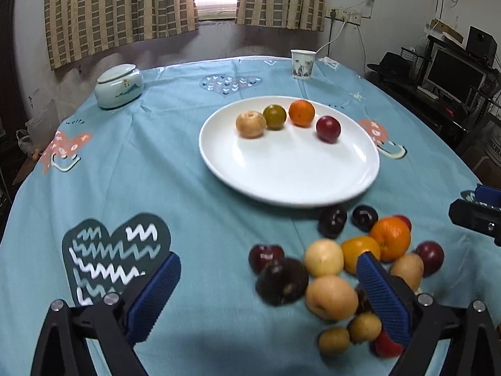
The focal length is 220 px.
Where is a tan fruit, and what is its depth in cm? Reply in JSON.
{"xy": [250, 125], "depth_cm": 31.2}
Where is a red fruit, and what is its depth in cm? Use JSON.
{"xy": [328, 129], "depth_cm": 32.1}
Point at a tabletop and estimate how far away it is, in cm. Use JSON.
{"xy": [196, 185], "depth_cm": 26.4}
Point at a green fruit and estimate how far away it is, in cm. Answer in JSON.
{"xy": [274, 116], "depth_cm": 33.3}
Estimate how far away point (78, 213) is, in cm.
21.2
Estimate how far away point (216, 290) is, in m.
0.179
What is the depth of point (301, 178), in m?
0.281
